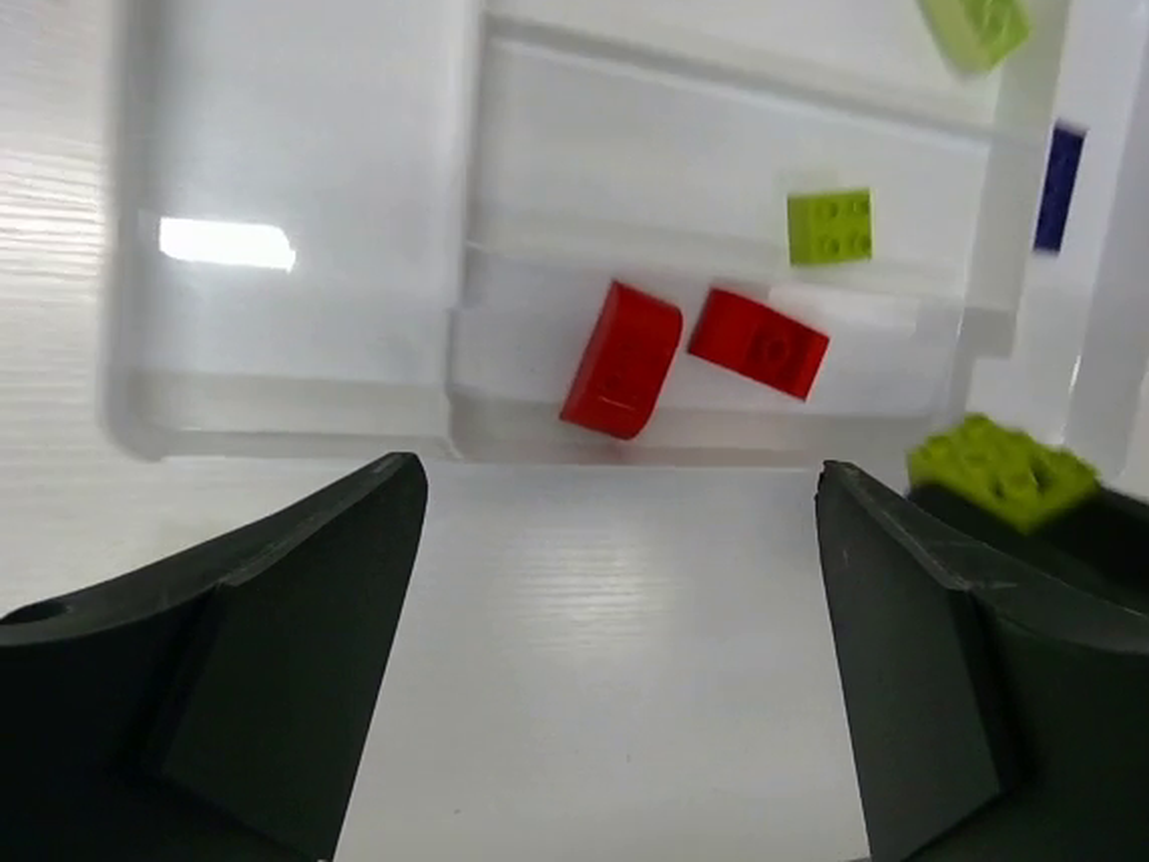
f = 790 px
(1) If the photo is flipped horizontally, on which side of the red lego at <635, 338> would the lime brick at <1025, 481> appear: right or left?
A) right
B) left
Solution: B
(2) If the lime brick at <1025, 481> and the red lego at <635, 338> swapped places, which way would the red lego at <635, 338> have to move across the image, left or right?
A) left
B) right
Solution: B
